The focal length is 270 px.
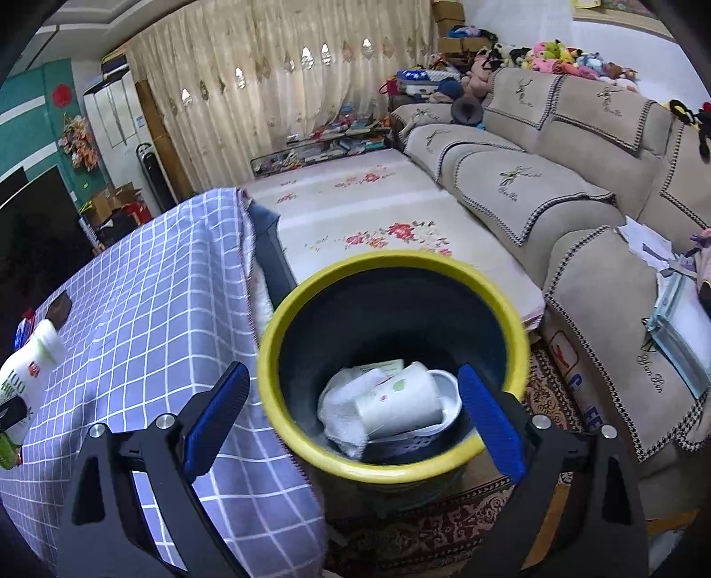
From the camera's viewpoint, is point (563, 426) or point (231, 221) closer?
point (231, 221)

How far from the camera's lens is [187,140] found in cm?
203.7

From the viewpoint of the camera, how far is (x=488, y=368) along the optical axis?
9.25 inches

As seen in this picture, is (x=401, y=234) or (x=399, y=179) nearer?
(x=401, y=234)

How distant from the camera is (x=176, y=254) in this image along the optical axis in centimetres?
29.7

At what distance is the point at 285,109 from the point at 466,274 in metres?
2.669

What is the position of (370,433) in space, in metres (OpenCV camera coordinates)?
(0.017, 0.143, 0.250)

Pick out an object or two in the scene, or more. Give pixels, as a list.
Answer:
- bin [396,462]

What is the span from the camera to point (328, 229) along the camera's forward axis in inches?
50.76

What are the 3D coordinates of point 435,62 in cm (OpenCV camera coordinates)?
(73.1, -202.9, 171.6)

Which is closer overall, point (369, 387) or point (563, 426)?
point (369, 387)

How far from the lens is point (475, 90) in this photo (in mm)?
1487

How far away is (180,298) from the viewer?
0.754ft

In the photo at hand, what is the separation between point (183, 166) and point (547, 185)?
9.732 ft

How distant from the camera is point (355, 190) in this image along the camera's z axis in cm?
157.5

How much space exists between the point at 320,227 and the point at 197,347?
1187mm

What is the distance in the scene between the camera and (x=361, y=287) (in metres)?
0.308

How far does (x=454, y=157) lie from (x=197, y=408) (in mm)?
1423
